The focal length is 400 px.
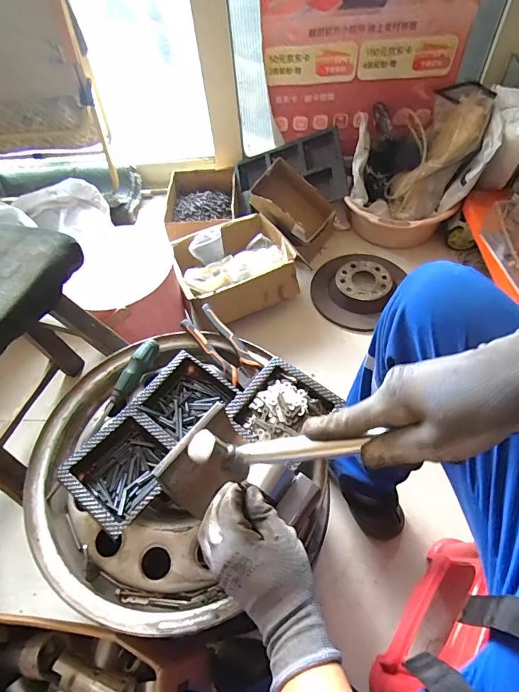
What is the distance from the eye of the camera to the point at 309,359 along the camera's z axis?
0.976 meters

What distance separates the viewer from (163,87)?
1.160 m

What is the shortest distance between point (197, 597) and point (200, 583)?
0.048 ft

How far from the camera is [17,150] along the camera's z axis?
1159 mm

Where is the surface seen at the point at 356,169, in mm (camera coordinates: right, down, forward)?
(262, -477, 1084)

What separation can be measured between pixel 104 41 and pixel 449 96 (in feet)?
3.063

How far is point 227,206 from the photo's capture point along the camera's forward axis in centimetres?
124.4

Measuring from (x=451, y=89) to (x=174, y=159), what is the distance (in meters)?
0.841

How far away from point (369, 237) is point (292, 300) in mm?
343

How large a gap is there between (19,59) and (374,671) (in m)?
1.445

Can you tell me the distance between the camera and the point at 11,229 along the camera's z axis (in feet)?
1.907

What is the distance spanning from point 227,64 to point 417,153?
0.570 m

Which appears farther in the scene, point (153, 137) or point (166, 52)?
point (153, 137)

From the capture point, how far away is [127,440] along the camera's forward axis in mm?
522

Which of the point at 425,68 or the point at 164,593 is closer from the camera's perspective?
the point at 164,593

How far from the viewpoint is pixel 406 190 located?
3.461 ft

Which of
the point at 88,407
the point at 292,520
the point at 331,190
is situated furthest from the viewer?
the point at 331,190

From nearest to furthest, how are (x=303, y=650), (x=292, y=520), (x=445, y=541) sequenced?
(x=303, y=650) < (x=292, y=520) < (x=445, y=541)

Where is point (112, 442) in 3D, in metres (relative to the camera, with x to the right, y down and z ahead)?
(-0.192, 0.126, 0.521)

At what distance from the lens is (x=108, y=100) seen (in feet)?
3.958

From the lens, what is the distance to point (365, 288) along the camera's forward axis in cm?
103.9

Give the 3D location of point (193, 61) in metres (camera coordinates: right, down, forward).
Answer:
(-0.176, -0.762, 1.072)

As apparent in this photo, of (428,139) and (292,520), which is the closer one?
(292,520)
